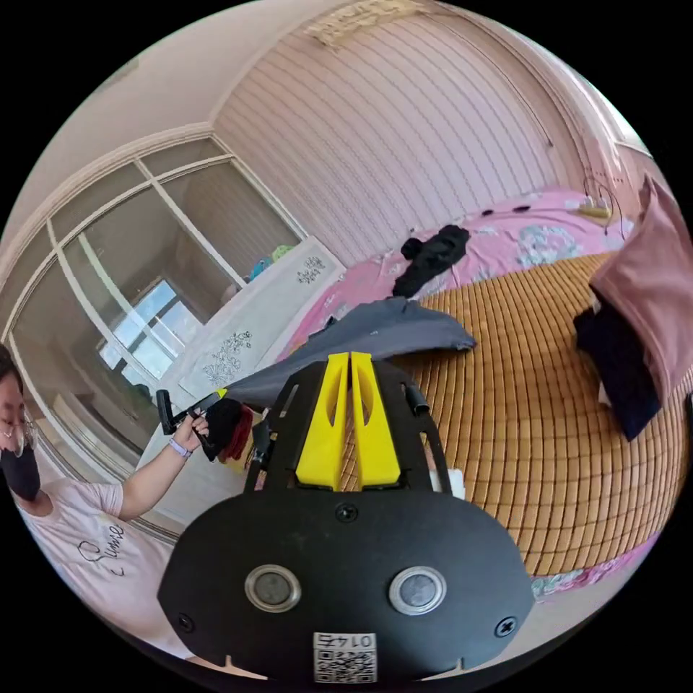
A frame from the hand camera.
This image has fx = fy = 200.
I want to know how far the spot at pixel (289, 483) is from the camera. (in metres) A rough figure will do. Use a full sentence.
The spot at pixel (289, 483) appears at a camera distance of 0.06 metres.

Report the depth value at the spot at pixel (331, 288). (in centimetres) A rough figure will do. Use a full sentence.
The spot at pixel (331, 288) has a depth from the camera of 182 centimetres.

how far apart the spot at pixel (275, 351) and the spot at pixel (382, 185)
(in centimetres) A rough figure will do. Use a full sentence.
The direct distance between the spot at pixel (275, 351) and the spot at pixel (382, 185) works out to 158 centimetres.

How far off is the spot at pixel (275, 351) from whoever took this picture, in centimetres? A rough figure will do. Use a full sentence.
The depth of the spot at pixel (275, 351) is 139 centimetres.

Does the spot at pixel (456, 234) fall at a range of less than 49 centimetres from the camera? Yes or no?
No

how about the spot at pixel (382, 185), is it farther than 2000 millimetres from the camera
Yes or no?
No

